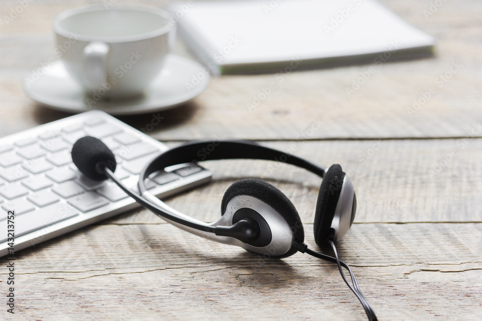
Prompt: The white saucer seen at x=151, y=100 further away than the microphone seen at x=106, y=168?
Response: Yep

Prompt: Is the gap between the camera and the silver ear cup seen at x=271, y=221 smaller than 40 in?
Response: Yep

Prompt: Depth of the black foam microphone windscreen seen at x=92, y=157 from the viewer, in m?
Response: 0.515 m.

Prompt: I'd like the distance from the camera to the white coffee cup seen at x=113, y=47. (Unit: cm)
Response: About 63.5 cm.

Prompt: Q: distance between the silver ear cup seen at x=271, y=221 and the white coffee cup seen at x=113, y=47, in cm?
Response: Straight line: 25.9 cm.

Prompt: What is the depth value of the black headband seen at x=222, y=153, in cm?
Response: 57.2 cm from the camera.

